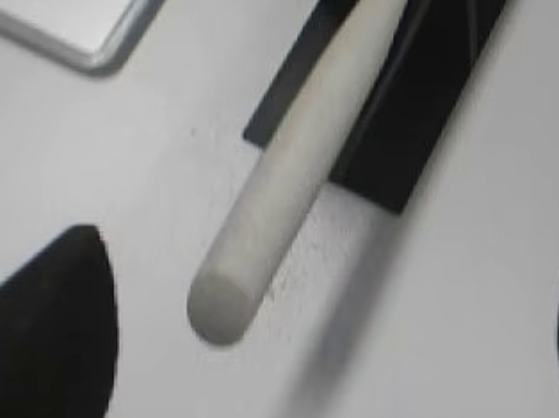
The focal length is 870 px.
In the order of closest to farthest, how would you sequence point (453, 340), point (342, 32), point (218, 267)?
point (218, 267) → point (342, 32) → point (453, 340)

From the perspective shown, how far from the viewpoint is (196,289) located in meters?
0.231

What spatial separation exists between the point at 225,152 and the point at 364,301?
88 mm

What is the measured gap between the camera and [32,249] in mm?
377

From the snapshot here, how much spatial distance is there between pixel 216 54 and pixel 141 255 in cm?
9.5

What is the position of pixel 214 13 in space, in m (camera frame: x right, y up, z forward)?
(-0.030, 0.090, 0.397)

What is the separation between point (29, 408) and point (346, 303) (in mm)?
286

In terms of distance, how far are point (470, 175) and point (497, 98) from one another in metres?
0.038

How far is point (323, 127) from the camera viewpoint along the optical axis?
239 millimetres

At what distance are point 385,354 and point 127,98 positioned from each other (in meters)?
0.157

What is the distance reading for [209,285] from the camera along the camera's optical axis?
0.749 feet

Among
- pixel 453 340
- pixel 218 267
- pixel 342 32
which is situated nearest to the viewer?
pixel 218 267

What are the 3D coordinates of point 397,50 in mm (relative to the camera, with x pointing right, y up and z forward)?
(38, 51, 277)

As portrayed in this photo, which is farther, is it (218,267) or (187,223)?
(187,223)

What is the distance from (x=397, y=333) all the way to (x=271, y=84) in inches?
4.75

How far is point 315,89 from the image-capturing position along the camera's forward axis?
243 millimetres

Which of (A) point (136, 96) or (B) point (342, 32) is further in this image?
(A) point (136, 96)

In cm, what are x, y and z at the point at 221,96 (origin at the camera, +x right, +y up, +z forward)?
(-2.6, 5.0, 39.0)

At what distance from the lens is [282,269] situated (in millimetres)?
376

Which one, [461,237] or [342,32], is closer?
[342,32]

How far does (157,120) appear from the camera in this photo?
38.8 cm

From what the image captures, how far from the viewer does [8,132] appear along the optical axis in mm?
386

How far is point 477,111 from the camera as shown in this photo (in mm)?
388
